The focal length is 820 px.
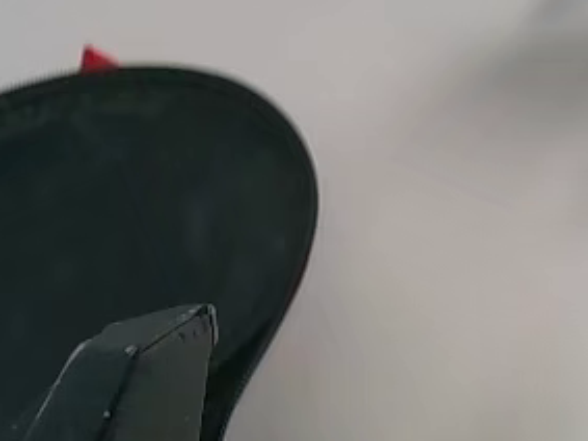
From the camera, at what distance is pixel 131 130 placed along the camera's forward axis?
0.930ft

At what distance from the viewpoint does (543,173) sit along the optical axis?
246 mm

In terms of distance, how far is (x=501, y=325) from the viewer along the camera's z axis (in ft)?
0.680

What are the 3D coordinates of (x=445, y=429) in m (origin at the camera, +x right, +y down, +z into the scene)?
(0.036, 0.049, 0.188)

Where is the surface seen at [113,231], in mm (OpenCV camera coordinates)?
(-54, 4, 254)

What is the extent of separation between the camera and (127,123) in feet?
0.937

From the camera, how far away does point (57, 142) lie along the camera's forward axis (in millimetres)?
288

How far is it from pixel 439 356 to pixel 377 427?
25 millimetres

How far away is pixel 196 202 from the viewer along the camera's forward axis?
0.828 feet

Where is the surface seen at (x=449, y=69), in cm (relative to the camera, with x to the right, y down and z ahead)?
(5.6, -5.4, 29.1)

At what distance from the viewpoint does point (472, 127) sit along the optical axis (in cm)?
26.6

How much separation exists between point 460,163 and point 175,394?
184 mm

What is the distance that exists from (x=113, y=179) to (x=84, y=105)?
4.3 centimetres

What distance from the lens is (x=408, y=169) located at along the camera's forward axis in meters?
0.254

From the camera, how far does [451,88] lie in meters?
0.283
